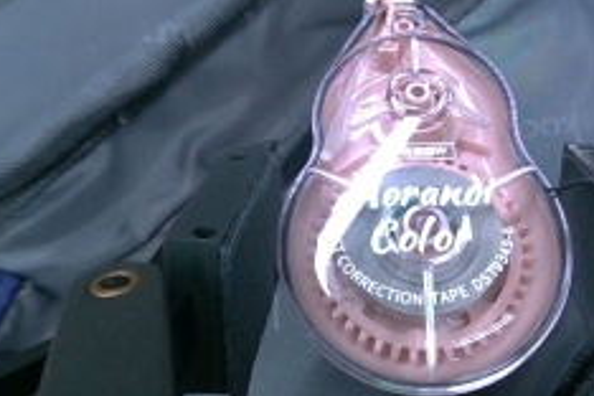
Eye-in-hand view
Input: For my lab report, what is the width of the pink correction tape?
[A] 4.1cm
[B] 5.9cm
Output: A
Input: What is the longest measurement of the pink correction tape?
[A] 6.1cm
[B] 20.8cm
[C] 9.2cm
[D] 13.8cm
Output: A
